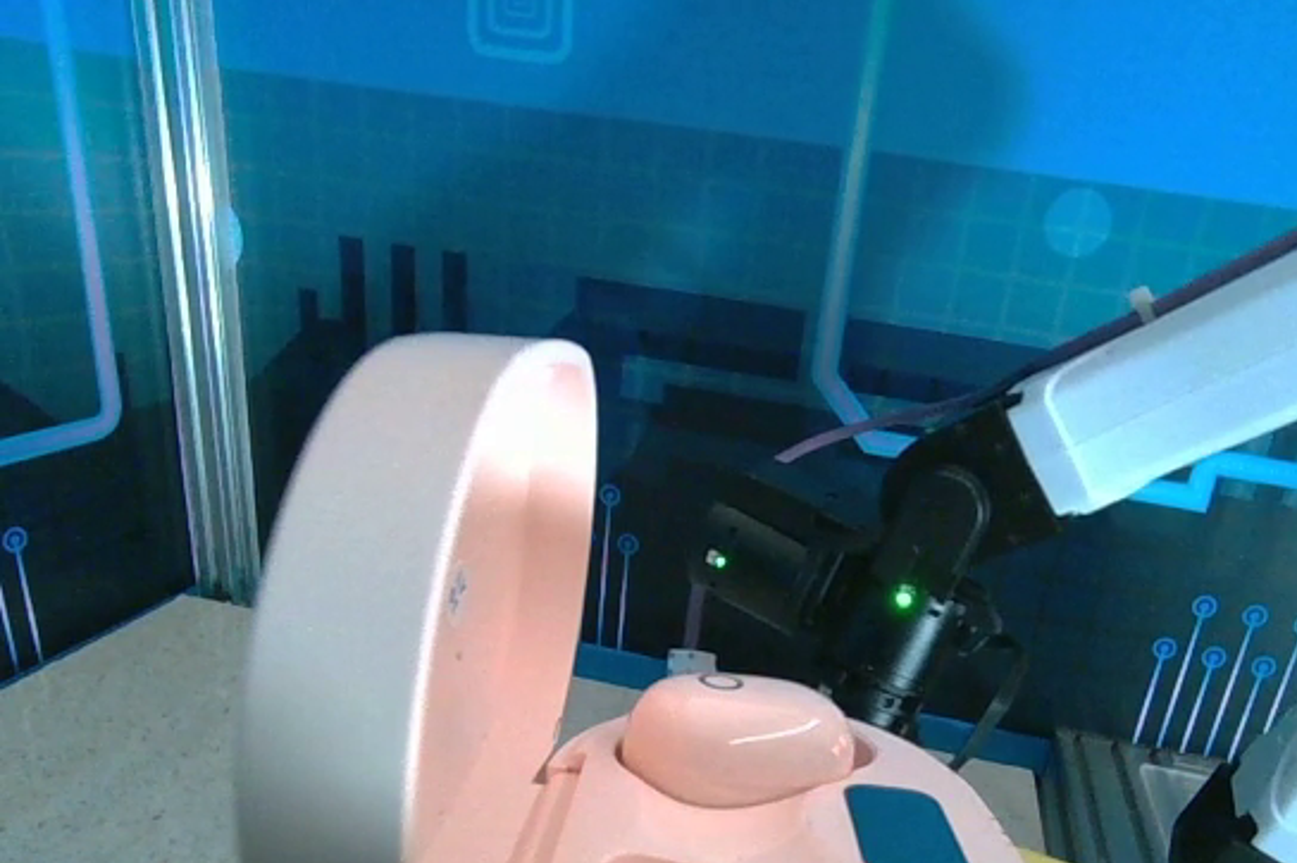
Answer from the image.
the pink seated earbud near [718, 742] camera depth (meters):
0.079
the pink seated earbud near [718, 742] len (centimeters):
2.1
